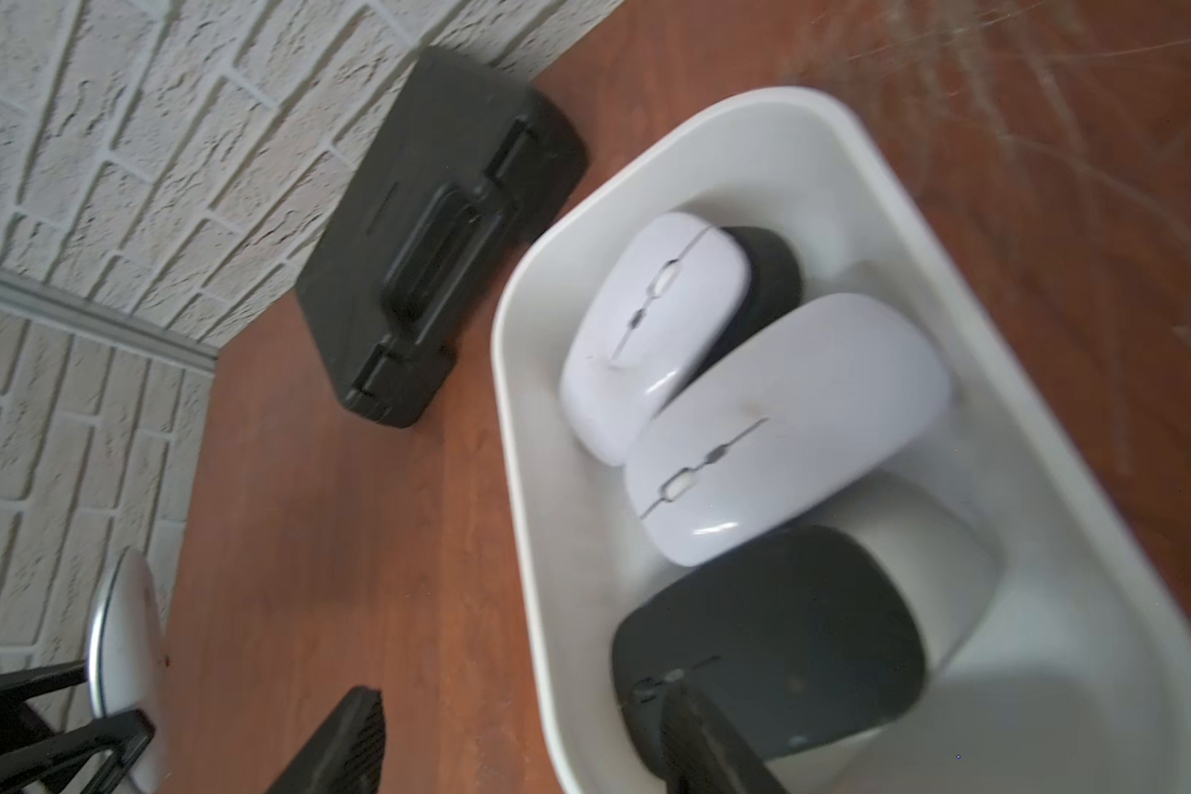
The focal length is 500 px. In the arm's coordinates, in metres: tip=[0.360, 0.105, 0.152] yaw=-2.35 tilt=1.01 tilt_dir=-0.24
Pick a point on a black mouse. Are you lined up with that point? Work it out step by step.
Black mouse: pixel (775, 644)
Going straight down, the gripper lands at: (527, 715)
Gap right in the picture ≈ 0.025 m
Gap up in the picture ≈ 0.010 m
Picture right, in the arm's axes = (cos(yaw), sin(yaw)) = (cos(-2.35), sin(-2.35)) = (-0.703, -0.711)
Picture up, in the arm's axes = (-sin(yaw), cos(yaw)) = (0.711, -0.703)
Move = gap right · picture right + gap up · picture up = 0.025 · (-0.703, -0.711) + 0.010 · (0.711, -0.703) = (-0.010, -0.025) m
Goal = tip + move = (0.360, 0.105) + (-0.010, -0.025) = (0.350, 0.080) m
Distance to move = √((-0.010)² + (-0.025)²) = 0.027 m
Lined up (within 0.02 m)? 0.027 ≥ 0.02, so no
